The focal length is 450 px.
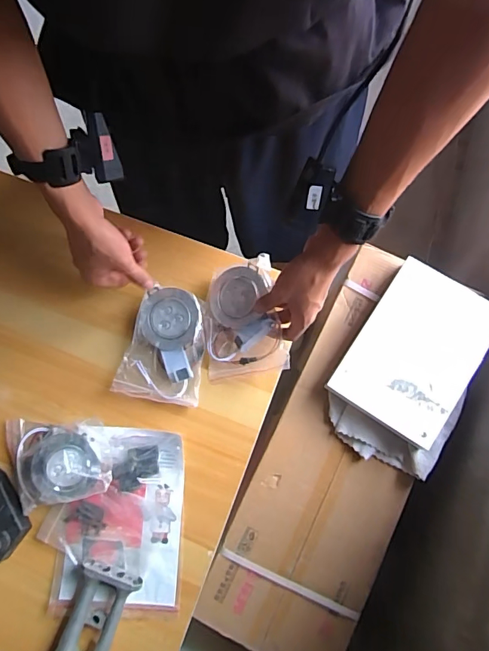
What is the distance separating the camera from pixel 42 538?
1.835 ft

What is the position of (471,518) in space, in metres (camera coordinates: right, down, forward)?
(0.371, 0.314, 0.731)

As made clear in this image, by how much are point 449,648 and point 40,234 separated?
2.882 feet

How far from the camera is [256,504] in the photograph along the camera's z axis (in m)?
0.812

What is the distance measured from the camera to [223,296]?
596mm

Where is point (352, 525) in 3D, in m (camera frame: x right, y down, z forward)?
(0.193, 0.358, 0.800)

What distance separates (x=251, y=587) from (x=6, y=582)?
40.6 centimetres

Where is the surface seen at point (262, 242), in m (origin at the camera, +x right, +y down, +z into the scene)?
(0.031, -0.143, 0.771)

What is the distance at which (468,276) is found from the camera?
1.084 meters

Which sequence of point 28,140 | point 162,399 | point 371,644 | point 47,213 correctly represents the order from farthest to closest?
point 371,644 > point 47,213 > point 162,399 > point 28,140

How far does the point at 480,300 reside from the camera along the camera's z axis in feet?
2.630

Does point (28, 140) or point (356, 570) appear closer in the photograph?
point (28, 140)

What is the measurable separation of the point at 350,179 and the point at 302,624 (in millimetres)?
727

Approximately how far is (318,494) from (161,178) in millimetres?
604

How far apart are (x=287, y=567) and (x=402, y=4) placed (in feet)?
2.703

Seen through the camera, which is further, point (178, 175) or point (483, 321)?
point (483, 321)

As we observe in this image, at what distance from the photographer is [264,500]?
813mm

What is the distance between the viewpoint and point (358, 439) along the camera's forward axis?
2.656 ft

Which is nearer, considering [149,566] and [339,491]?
[149,566]

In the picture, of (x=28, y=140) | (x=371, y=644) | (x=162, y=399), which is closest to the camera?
(x=28, y=140)

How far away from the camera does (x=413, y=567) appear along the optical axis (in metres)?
0.850

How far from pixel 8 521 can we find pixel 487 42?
669 mm

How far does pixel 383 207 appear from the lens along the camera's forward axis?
421mm
